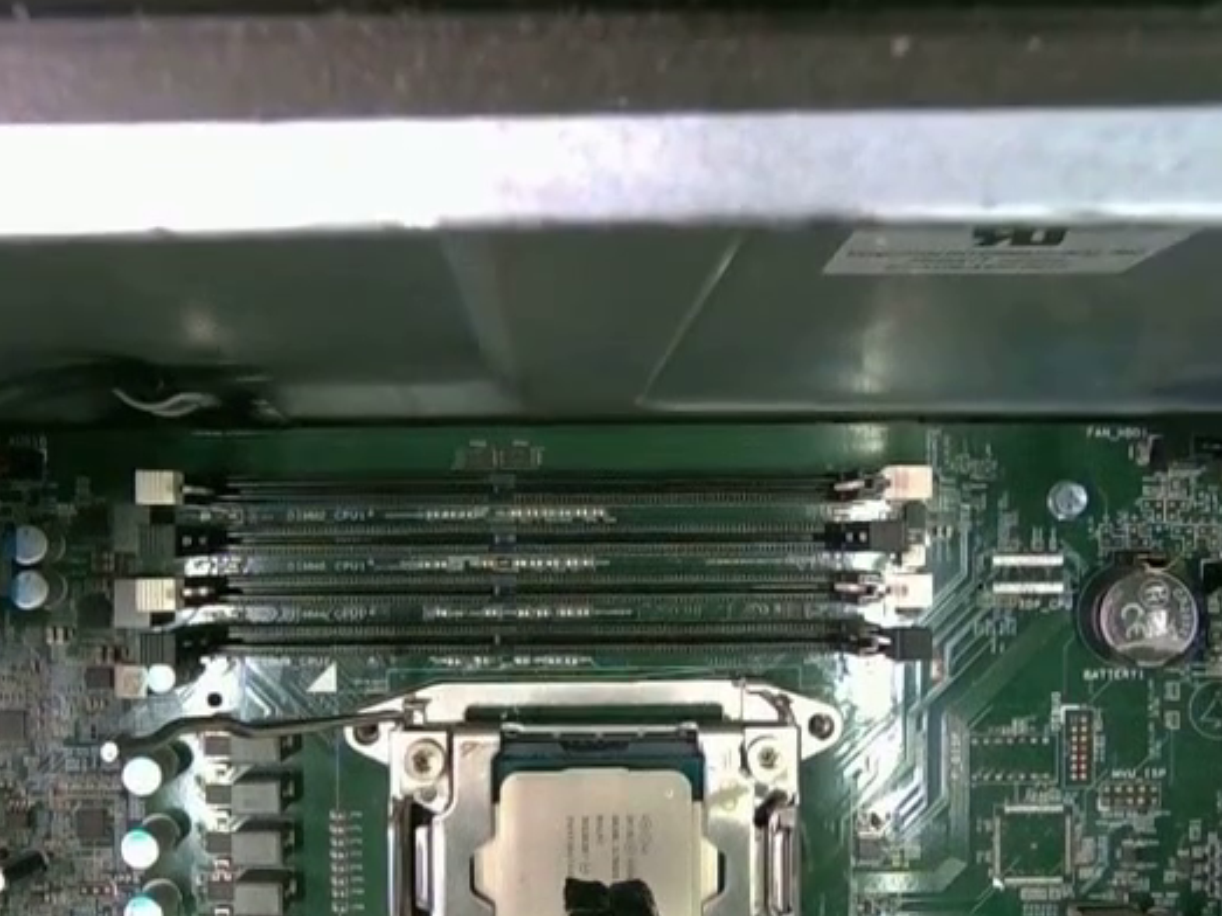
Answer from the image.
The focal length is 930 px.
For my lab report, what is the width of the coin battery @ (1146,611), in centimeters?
2.2 centimeters
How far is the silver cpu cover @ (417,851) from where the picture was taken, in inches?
I'd estimate 7.4 inches.
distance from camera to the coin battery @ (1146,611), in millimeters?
That's 187 millimeters.
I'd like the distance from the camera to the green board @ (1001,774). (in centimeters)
It's 19.3 centimeters away.
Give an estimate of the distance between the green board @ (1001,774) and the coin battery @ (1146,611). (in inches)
That's roughly 1.7 inches.
